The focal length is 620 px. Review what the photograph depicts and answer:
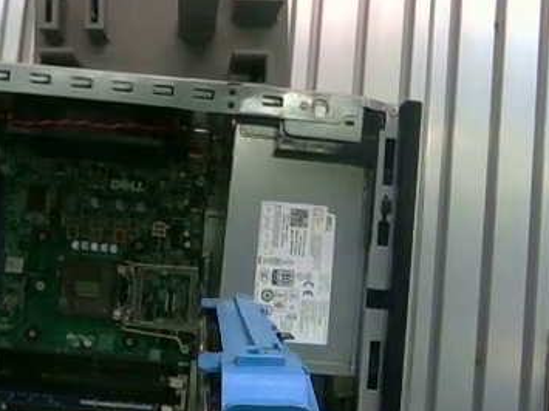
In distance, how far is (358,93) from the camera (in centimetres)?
52.7

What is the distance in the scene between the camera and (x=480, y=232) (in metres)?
0.534

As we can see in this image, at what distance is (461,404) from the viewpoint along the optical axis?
52.1 cm

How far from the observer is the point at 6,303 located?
452mm

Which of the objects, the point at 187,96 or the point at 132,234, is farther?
the point at 132,234

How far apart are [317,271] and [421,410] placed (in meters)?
0.234

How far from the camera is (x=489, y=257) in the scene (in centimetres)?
53.3

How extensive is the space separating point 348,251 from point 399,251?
0.090 feet

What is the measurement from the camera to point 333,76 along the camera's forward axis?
1.724 ft

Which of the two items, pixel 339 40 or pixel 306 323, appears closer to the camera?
pixel 306 323

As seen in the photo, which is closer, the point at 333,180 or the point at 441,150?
the point at 333,180

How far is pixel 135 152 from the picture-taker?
1.311 feet

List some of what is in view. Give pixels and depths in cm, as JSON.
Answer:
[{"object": "circuit board", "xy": [75, 252], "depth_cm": 46.3}]

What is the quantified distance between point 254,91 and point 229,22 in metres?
0.193

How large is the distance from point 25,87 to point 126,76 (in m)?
0.054

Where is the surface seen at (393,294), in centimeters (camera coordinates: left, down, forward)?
(-6.4, 4.8, 34.1)

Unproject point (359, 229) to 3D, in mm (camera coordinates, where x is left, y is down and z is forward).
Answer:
(-47, 14, 352)

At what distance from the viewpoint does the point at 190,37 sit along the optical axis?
0.500 m
